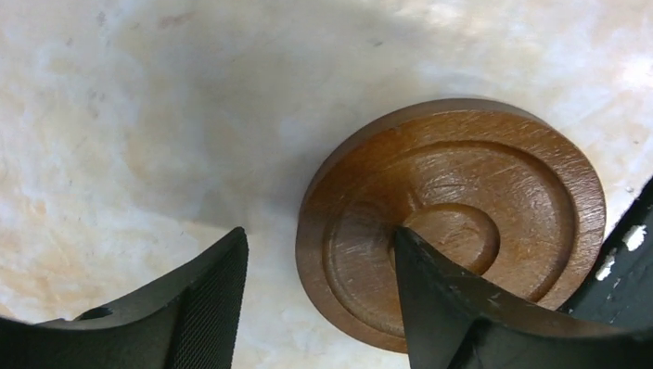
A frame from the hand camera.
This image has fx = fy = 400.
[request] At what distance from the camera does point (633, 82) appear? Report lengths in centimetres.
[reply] 12.6
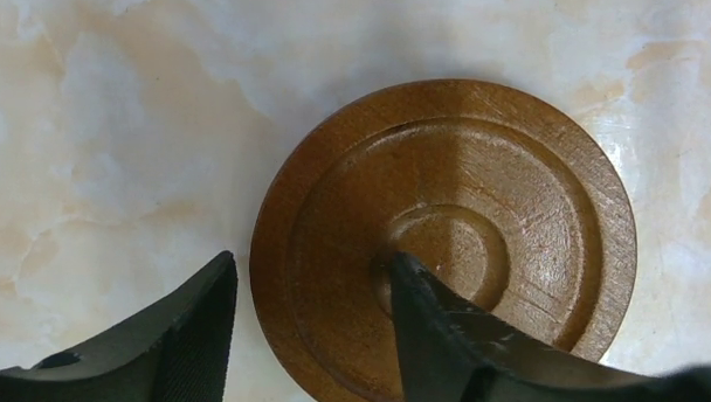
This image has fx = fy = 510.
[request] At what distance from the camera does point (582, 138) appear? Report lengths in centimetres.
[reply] 14.3
